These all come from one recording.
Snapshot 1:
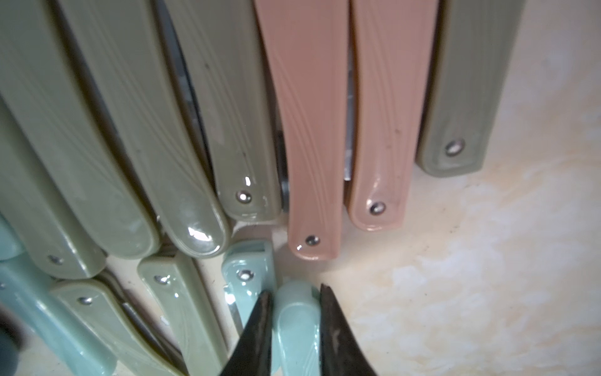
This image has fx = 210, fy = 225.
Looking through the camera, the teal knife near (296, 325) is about 8.5 cm away.
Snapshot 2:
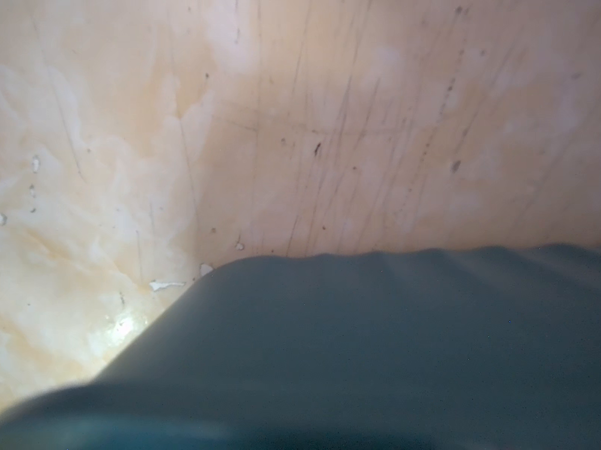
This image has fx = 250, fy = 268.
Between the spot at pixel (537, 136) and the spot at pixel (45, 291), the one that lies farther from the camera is the spot at pixel (45, 291).
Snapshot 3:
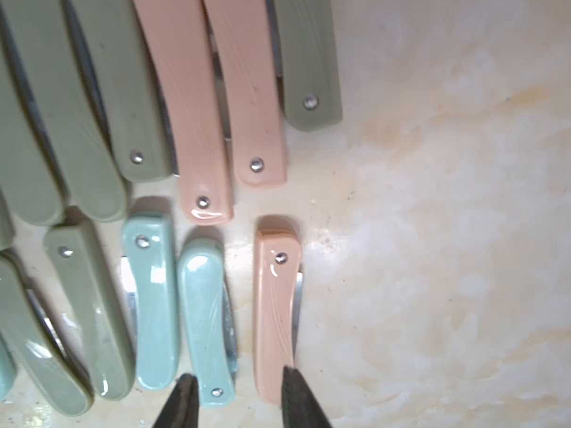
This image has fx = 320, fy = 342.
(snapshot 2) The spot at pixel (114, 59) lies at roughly 7.6 cm from the camera.
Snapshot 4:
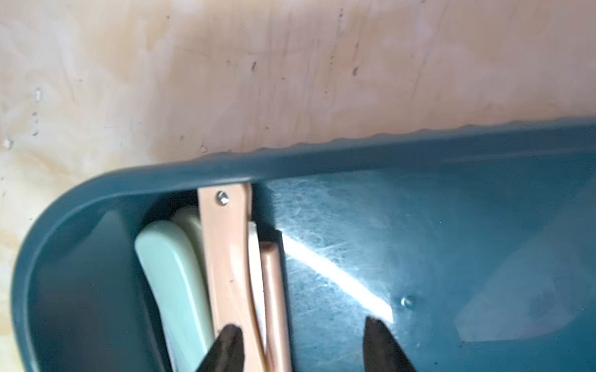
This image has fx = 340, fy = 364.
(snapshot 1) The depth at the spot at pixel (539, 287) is 11.8 cm.
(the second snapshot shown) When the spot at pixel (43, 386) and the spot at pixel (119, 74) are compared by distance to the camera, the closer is the spot at pixel (119, 74).
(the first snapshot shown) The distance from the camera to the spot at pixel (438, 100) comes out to 6.2 cm.
